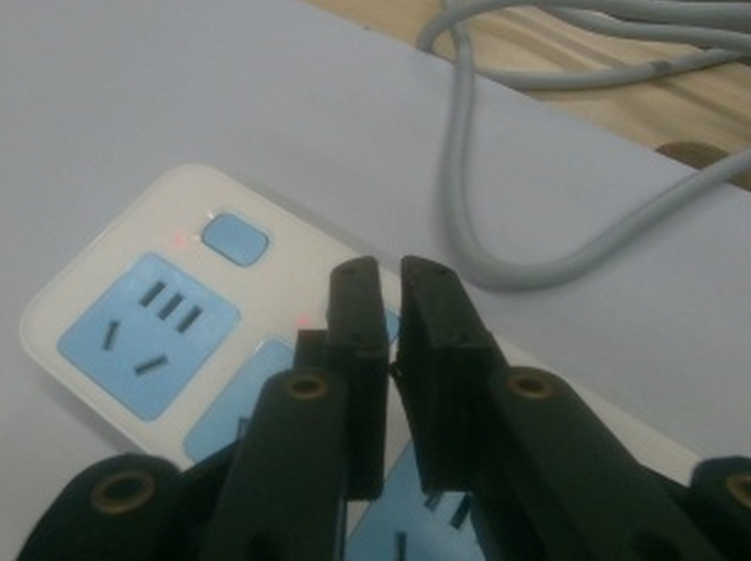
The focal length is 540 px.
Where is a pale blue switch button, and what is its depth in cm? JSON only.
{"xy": [235, 237], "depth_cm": 14.7}
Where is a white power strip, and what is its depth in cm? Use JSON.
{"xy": [116, 328], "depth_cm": 13.4}
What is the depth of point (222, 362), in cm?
13.0
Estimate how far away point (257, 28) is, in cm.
23.1
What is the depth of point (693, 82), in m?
0.248
